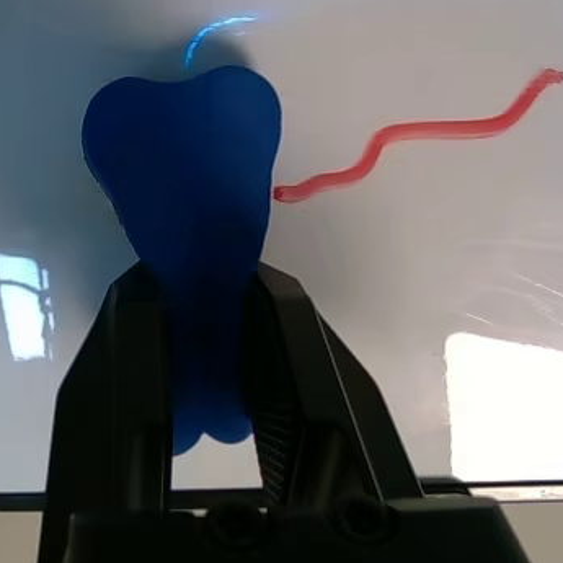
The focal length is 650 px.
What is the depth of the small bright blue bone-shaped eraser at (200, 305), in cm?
13.3
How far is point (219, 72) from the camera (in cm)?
12.6
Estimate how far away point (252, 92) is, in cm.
12.6
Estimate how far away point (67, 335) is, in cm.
16.5
